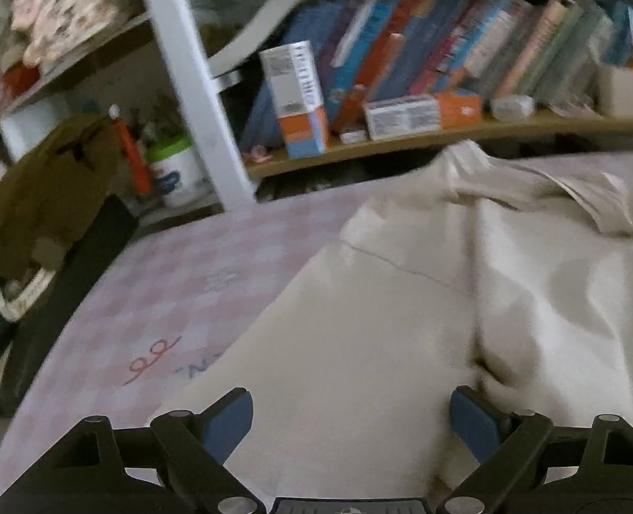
1. ok so pixel <161, 34> and pixel <408, 29>, which one is further away from the camera in this shot
Reply in plain English.
Pixel <408, 29> is more distant.
2. How much distance lies between pixel <315, 236> and pixel <212, 39>, point to point, in centimeters? Reply in plain English.
Straight line: 37.7 cm.
3. Is pixel <560, 363> more distant from the camera than 30 cm? Yes or no?
no
4. What depth does the camera see pixel <315, 236> at, in centimeters? Reply in plain English.
I'd say 36.9 cm.
5. Does pixel <212, 39> lie beyond 70 cm of the camera? Yes or no?
no
6. Please report the distance between the lens and pixel <265, 120>. (in centimeters) Reply in plain English.
About 50.4 cm from the camera.
